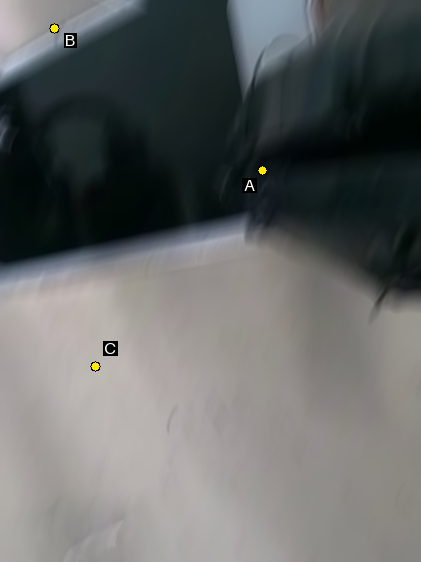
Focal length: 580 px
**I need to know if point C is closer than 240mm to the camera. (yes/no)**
Yes.

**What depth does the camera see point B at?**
141mm.

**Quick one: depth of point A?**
79mm.

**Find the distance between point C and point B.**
90mm.

